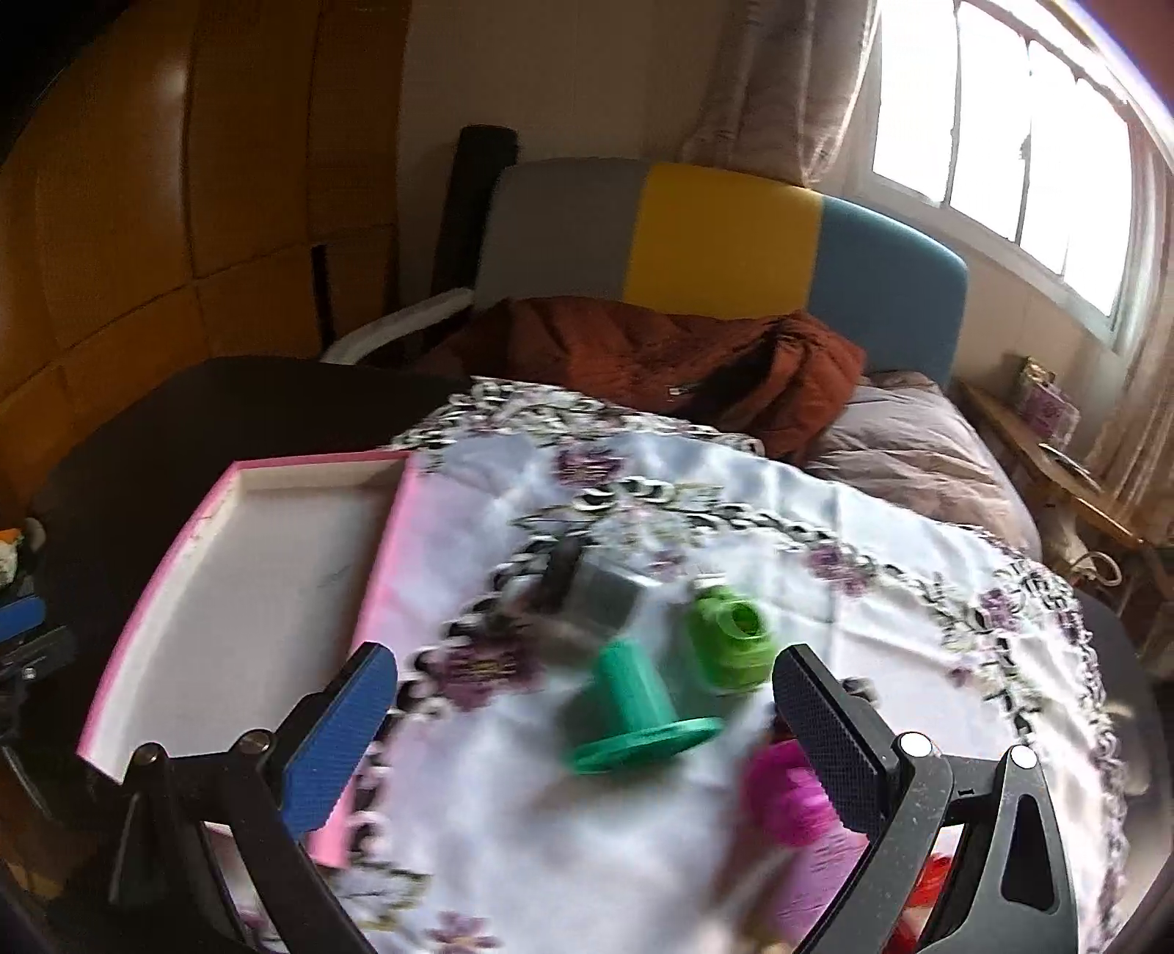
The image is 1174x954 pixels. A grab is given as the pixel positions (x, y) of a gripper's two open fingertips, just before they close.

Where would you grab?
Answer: [[519, 594], [652, 602]]

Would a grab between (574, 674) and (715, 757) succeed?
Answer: Yes

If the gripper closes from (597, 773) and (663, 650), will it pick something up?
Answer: No

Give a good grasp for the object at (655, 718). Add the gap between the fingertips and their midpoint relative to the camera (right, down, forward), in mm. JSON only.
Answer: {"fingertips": [[561, 727], [688, 702]], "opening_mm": 69, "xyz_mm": [22, 103, 213]}

